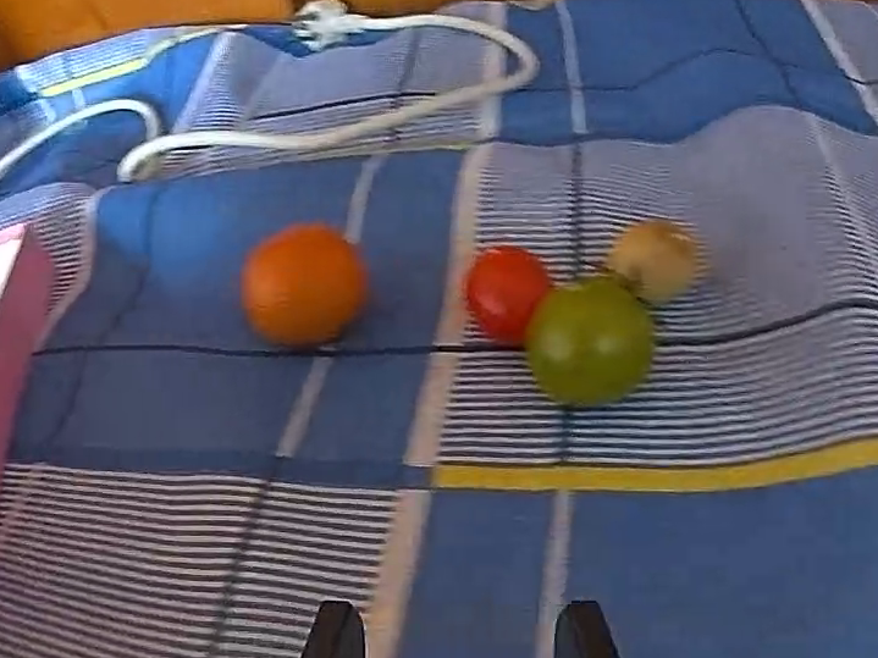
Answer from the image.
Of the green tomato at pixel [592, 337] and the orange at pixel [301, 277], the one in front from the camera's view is the green tomato.
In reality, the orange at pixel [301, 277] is 3.9 cm wide.
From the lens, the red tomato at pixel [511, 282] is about 20.5 cm away.
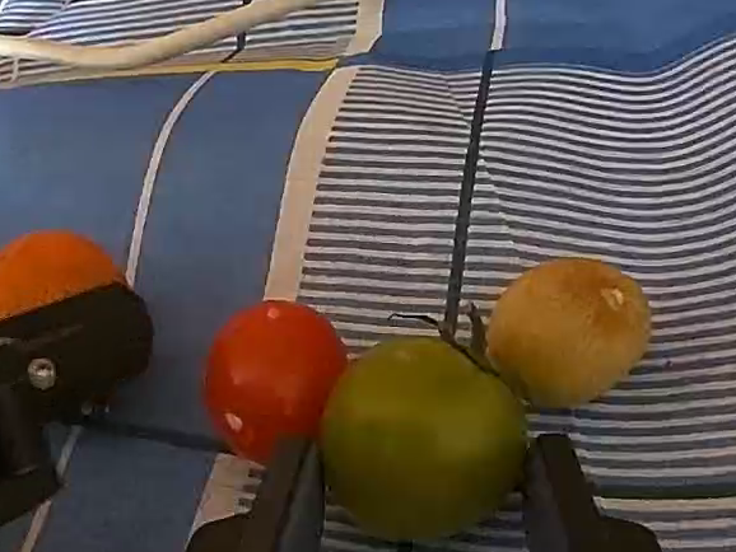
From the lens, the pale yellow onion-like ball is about 12.4 cm away.
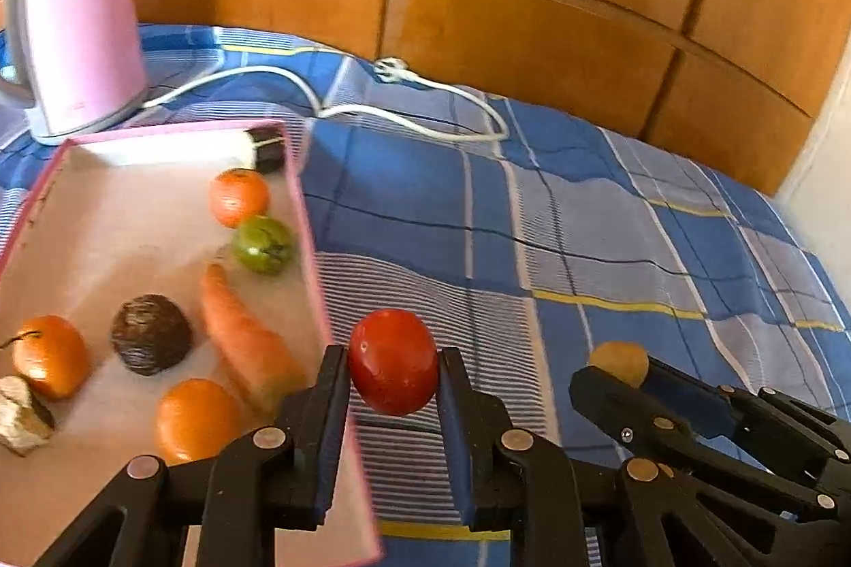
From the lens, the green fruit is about 21.0 cm away.
